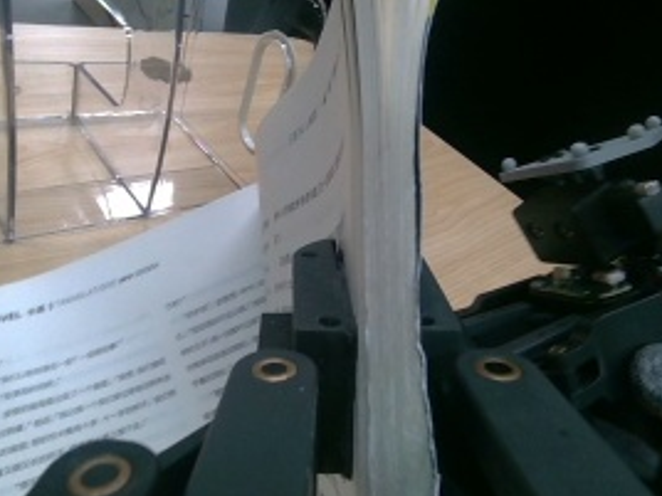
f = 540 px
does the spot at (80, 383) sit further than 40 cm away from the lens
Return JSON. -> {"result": false}
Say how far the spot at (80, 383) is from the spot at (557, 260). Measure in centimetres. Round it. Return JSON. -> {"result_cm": 21}
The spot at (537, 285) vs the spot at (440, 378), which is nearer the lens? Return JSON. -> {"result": "spot at (440, 378)"}
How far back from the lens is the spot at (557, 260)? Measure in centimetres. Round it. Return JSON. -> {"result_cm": 24}
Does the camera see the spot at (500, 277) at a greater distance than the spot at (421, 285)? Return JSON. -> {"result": true}
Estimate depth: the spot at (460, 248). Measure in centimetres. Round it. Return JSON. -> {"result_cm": 44}
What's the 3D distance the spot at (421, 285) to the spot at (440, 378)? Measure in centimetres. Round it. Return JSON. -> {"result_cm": 2}
